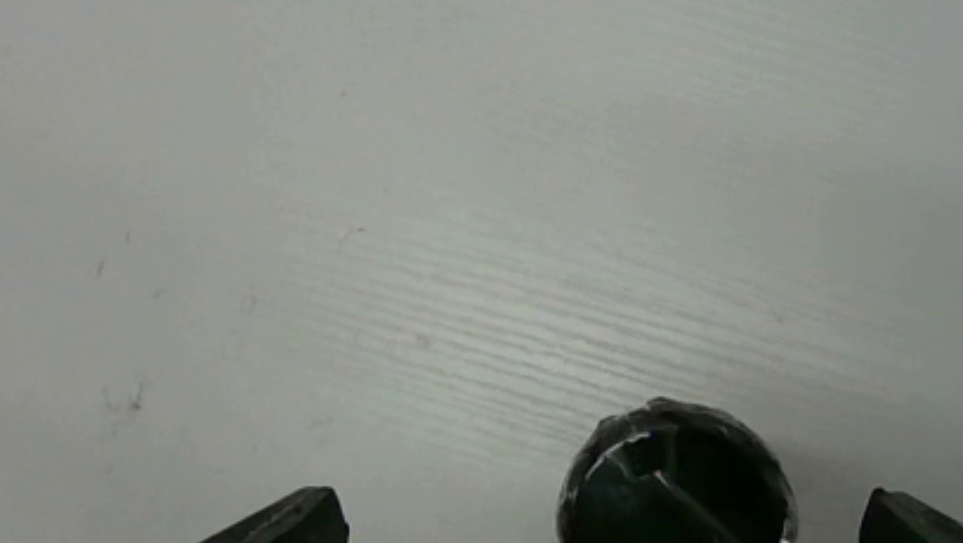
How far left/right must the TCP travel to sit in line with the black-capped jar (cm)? 1.3 cm to the right
